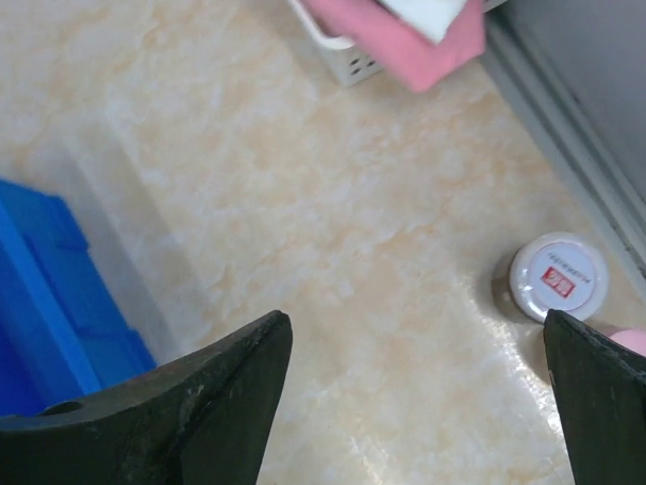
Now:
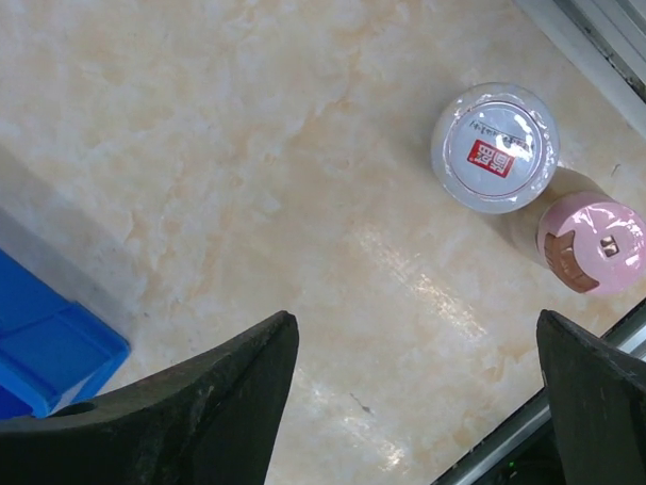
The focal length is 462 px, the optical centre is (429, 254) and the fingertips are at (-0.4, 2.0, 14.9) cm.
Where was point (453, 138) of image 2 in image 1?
[534, 261]
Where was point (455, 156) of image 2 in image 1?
[532, 274]
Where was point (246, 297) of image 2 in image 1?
[295, 365]
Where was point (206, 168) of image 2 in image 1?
[304, 248]
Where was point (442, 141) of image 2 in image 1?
[525, 261]
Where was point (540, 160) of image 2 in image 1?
[591, 294]
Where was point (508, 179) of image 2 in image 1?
[567, 300]
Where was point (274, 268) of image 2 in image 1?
[329, 344]
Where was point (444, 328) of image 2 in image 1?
[463, 439]
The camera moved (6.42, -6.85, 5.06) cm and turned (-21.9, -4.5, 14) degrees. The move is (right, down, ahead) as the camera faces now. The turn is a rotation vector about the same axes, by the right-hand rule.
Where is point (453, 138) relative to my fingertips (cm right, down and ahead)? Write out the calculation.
Match in image 1: (534, 261)
Lens distortion: small
With the camera's turn undone = (534, 261) rotated by (21.9, 4.5, -14) degrees = (559, 42)
Disparity in x = 559 - 453 = 106 px
Pixels from centre = 559 - 429 = 130 px
Depth = (focal length * move right - pixels from centre * move ahead) / disparity = (462 * 6.42 - 130 * 5.06) / 106 = (2966.04 - 657.8) / 106 = 2308.24 / 106 = 21.8 cm
Right of the camera = (x - centre x) * depth / focal length = (453 - 429) * 21.8 / 462 = 1.1 cm
Down from the camera = (y - centre y) * depth / focal length = (138 - 254) * 21.8 / 462 = -5.5 cm
Offset = (right, down, depth) - fingertips = (1.1, -5.5, 21.8) - (-0.4, 2.0, 14.9) = (1.5, -7.5, 6.9) cm
Between the fingers? no
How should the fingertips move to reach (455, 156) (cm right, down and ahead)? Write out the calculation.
Match in image 1: (532, 274)
Lens distortion: small
With the camera's turn undone = (532, 274) rotated by (21.9, 4.5, -14) degrees = (559, 57)
Disparity in x = 559 - 455 = 104 px
Pixels from centre = 559 - 429 = 130 px
Depth = (focal length * move right - pixels from centre * move ahead) / disparity = (462 * 6.42 - 130 * 5.06) / 104 = (2966.04 - 657.8) / 104 = 2308.24 / 104 = 22.2 cm
Right of the camera = (x - centre x) * depth / focal length = (455 - 429) * 22.2 / 462 = 1.2 cm
Down from the camera = (y - centre y) * depth / focal length = (156 - 254) * 22.2 / 462 = -4.7 cm
Offset = (right, down, depth) - fingertips = (1.2, -4.7, 22.2) - (-0.4, 2.0, 14.9) = (1.6, -6.7, 7.3) cm
Between the fingers? no
